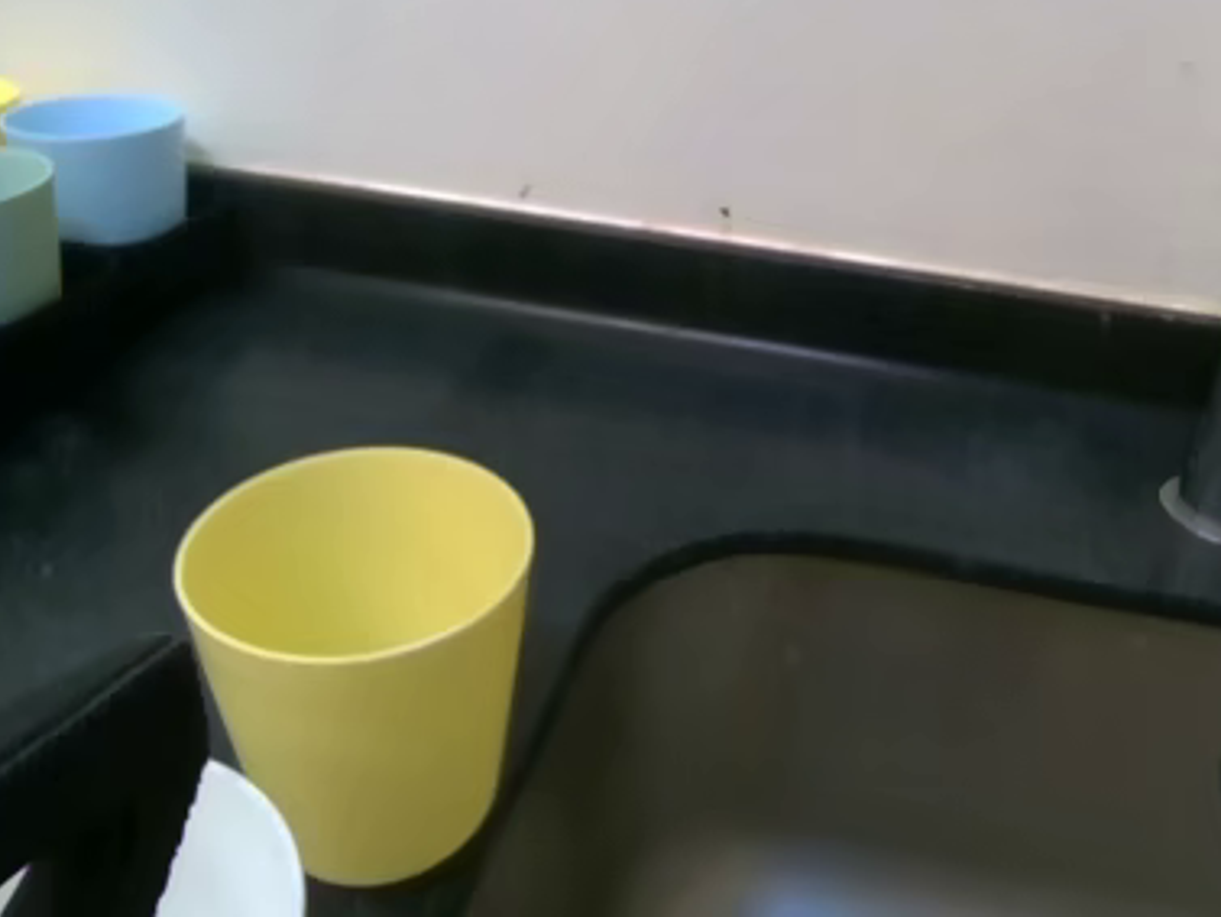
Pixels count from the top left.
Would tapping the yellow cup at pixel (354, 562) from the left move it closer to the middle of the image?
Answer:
Yes
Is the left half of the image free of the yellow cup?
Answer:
No
